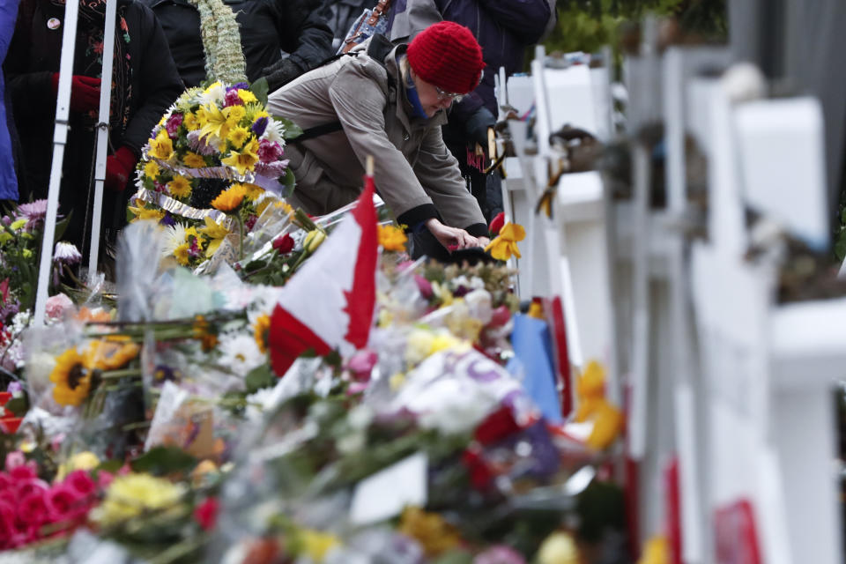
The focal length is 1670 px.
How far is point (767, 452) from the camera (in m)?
2.664
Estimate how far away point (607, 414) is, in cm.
290.3
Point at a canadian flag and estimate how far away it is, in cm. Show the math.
Pixel: (330, 293)
Opposite edges: (282, 375), (372, 181)
Apparent span = √((372 - 282)² + (375 - 181)²) = 214 px
Actual span ≈ 43.4 cm
Distance from the camera = focal length · actual span / apparent span = 1670 · 43.4 / 214 = 338.7 cm
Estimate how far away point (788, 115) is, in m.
2.636
